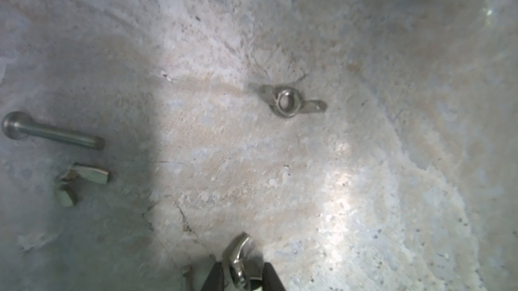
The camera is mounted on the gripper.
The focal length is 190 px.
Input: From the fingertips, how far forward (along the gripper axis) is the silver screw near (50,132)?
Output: 2.6 cm
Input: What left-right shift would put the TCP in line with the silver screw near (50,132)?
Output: left: 9.3 cm
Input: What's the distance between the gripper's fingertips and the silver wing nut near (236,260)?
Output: 0.6 cm
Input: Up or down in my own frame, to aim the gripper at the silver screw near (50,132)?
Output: up
